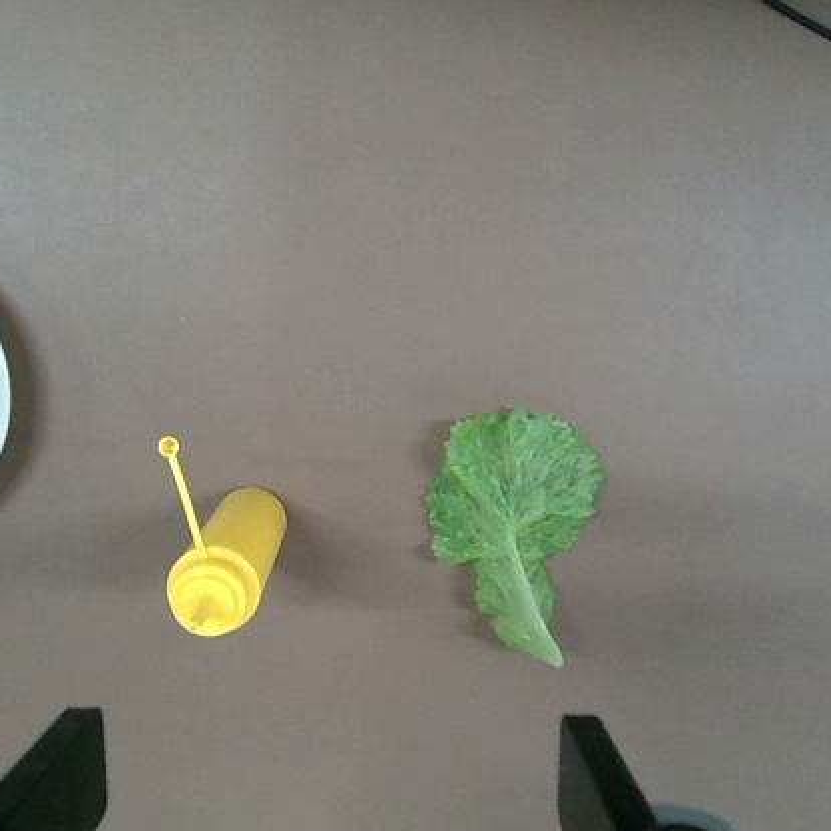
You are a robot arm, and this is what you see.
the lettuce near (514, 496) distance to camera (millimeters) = 513
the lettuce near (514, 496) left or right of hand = right
